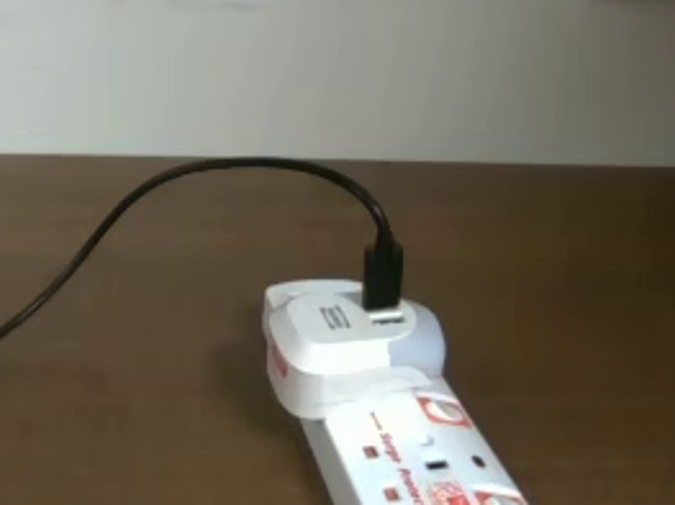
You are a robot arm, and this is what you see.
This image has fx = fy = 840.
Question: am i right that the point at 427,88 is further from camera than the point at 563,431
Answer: Yes

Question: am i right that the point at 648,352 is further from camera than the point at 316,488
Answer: Yes

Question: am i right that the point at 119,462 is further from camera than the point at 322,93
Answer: No

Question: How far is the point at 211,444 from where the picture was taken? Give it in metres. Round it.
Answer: Approximately 0.35 m

